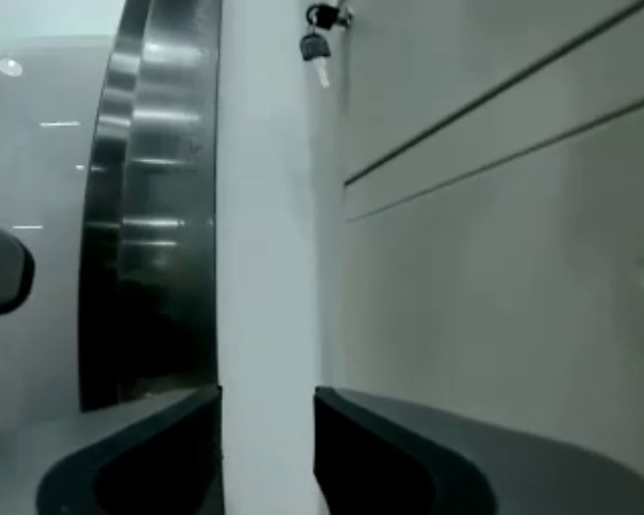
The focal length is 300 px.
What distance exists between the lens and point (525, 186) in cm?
10.8

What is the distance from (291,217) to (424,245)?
0.440 feet

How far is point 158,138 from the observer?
0.21 metres

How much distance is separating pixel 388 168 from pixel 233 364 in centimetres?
18.2

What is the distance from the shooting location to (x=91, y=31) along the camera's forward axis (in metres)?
0.37

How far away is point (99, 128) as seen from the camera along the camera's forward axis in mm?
365

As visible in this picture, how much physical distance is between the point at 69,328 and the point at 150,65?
14.12 inches

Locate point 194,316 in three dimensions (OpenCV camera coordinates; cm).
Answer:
(-9.2, 4.4, 20.9)

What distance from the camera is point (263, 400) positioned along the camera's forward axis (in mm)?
232

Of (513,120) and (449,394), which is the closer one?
(513,120)

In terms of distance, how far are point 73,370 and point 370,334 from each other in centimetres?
40.6

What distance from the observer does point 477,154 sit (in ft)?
0.42

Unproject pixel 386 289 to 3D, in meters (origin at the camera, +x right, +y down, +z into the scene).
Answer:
(0.040, 0.020, 0.188)

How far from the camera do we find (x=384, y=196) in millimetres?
189

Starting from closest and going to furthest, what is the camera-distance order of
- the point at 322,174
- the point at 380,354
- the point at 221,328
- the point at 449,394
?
1. the point at 449,394
2. the point at 380,354
3. the point at 221,328
4. the point at 322,174

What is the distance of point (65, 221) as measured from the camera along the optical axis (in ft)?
1.12

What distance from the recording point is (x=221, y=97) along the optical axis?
9.72 inches

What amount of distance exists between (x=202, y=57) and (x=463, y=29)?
0.733 feet

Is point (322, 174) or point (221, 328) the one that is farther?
point (322, 174)

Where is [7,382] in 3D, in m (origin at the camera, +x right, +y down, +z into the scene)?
(-0.434, 0.189, 0.277)

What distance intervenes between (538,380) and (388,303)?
0.312 feet

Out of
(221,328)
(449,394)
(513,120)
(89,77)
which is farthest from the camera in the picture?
(89,77)
